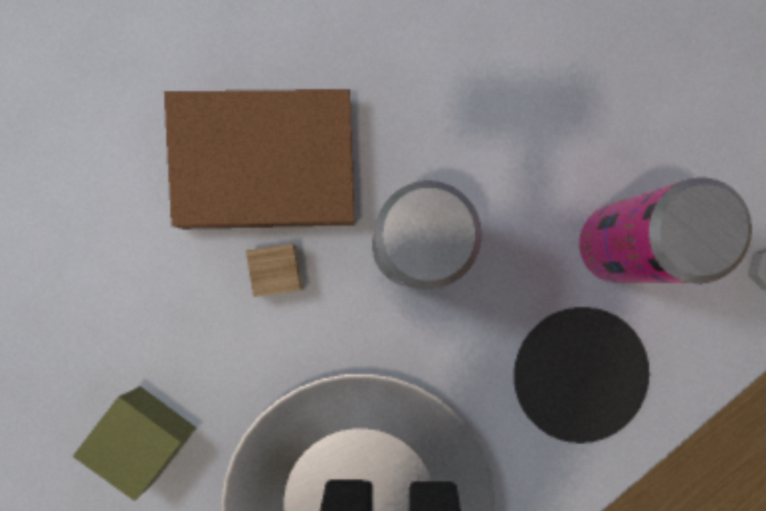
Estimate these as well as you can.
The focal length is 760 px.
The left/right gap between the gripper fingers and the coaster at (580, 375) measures 124 millimetres right.
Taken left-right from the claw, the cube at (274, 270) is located 76 millimetres left.
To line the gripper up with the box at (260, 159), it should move 83 millimetres left and 53 millimetres up.
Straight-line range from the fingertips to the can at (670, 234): 282 millimetres.
